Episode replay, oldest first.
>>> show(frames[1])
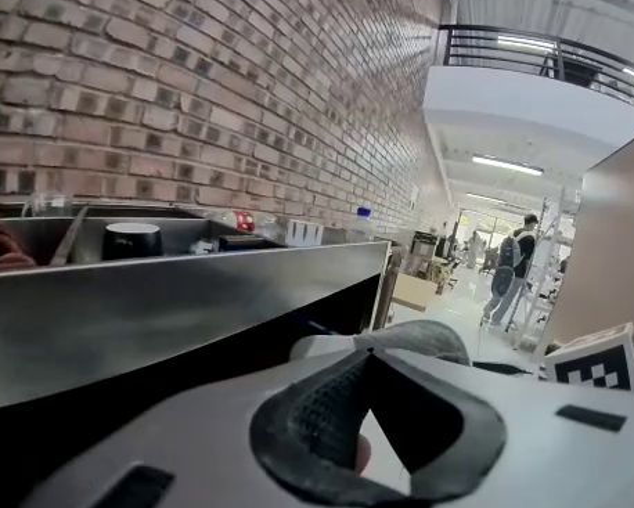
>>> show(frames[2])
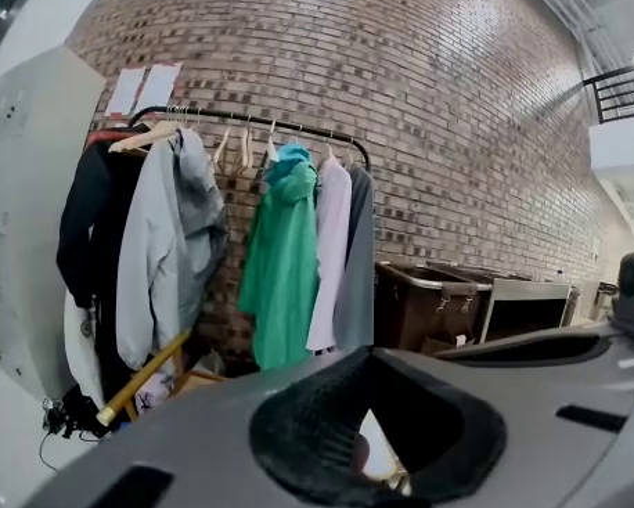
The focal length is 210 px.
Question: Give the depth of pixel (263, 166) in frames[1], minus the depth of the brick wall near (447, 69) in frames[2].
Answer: -0.13 meters

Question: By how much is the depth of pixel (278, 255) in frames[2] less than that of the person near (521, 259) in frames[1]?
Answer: 1.31 meters

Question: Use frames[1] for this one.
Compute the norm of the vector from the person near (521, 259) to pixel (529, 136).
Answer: approximately 1.58 meters

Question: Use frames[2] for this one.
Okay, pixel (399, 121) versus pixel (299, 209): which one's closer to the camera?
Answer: pixel (299, 209)

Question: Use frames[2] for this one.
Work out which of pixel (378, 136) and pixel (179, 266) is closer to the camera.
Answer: pixel (179, 266)

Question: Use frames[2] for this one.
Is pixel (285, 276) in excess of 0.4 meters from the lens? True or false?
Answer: true

